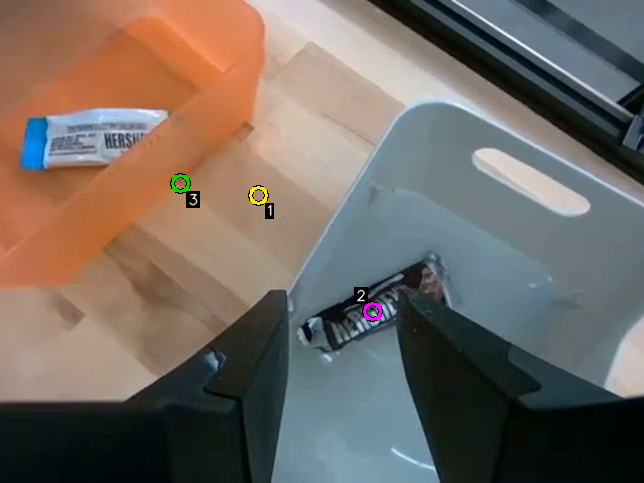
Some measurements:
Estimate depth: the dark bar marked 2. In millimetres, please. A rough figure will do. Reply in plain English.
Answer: 226 millimetres from the camera.
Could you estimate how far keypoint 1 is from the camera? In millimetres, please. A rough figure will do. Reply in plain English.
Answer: Depth: 258 millimetres.
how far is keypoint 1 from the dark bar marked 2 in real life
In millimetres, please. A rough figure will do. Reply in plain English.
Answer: It's about 95 millimetres.
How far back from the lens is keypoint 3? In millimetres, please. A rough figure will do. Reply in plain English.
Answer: Estimated at 256 millimetres.
